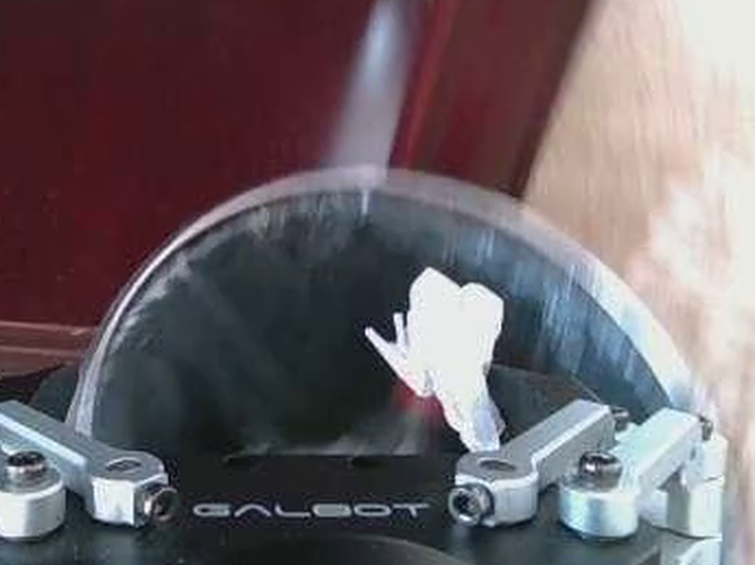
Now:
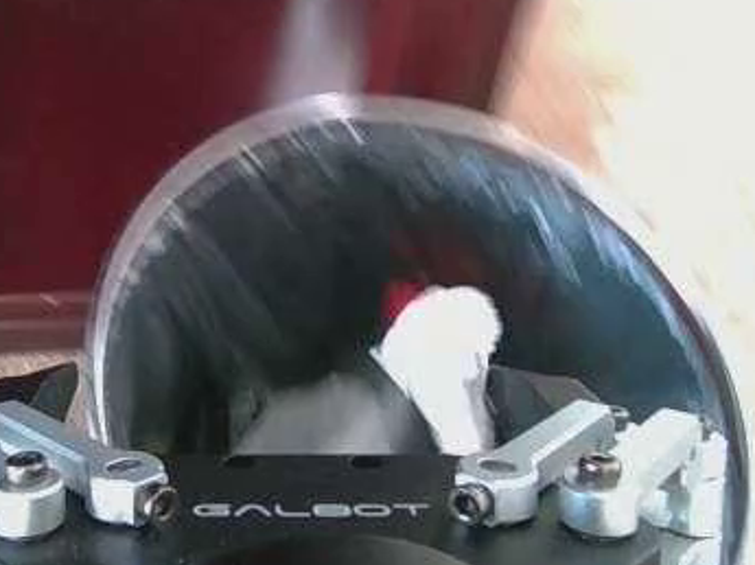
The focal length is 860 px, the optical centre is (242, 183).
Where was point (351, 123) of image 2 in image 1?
[370, 189]
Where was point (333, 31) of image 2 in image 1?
[388, 93]
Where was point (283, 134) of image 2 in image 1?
[296, 193]
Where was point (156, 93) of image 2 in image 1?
[206, 139]
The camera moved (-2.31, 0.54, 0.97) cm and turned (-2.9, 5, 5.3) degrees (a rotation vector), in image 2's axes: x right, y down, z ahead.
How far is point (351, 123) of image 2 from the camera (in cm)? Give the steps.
In image 1: (370, 189)
Lens distortion: small
With the camera's turn undone = (370, 189) rotated by (2.9, -5, -5.3) degrees = (292, 137)
Shift in x = 292 − 351 = -59 px
Pixels from centre = 292 − 242 = 50 px
Depth = (focal length × move right − pixels from centre × move ahead) / shift = (860 × (-2.31) − 50 × 0.97) / (-59) = (-1986.6 − 48.5) / (-59) = -2035.1 / (-59) = 34.5 cm
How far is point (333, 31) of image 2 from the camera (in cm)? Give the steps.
In image 1: (388, 93)
Lens distortion: small
With the camera's turn undone = (388, 93) rotated by (2.9, -5, -5.3) degrees = (302, 40)
Shift in x = 302 − 333 = -31 px
Pixels from centre = 302 − 242 = 60 px
Depth = (focal length × move right − pixels from centre × move ahead) / shift = (860 × (-2.31) − 60 × 0.97) / (-31) = (-1986.6 − 58.2) / (-31) = -2044.8 / (-31) = 66.0 cm
